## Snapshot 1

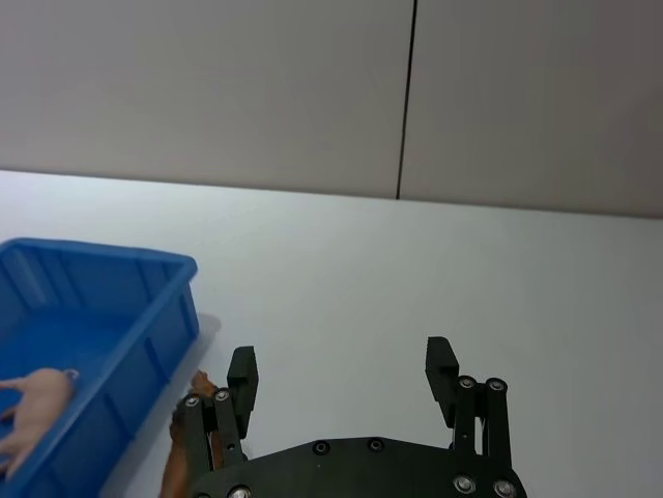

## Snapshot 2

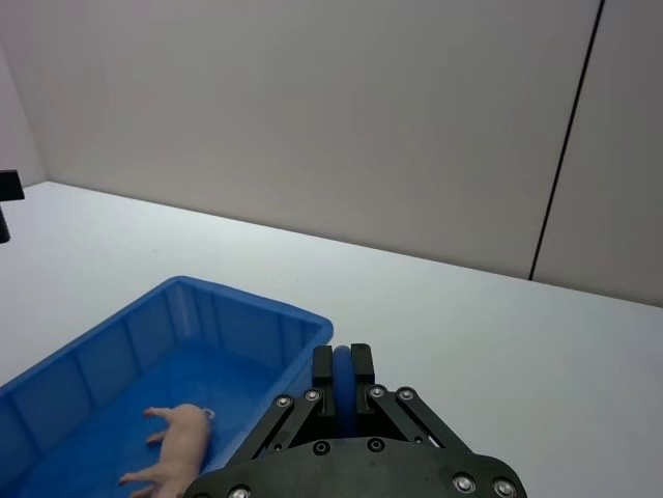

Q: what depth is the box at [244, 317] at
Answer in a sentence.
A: Its depth is about 374 mm.
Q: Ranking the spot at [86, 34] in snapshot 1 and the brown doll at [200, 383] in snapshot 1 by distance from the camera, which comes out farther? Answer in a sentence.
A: The spot at [86, 34] in snapshot 1 is the more distant one.
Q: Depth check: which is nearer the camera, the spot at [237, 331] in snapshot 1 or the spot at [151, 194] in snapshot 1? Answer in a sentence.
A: The spot at [237, 331] in snapshot 1 is closer.
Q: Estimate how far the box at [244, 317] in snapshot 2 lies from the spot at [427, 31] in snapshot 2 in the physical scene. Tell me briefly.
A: 369 mm or so.
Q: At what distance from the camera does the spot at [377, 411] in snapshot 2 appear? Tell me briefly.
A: Depth: 137 mm.
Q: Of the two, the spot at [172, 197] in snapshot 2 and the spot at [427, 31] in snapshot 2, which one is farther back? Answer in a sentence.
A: The spot at [172, 197] in snapshot 2 is farther.
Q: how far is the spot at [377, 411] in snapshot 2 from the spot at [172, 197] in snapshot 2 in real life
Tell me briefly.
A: Looks like 697 mm.
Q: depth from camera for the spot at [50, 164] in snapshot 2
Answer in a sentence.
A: It's about 868 mm away.
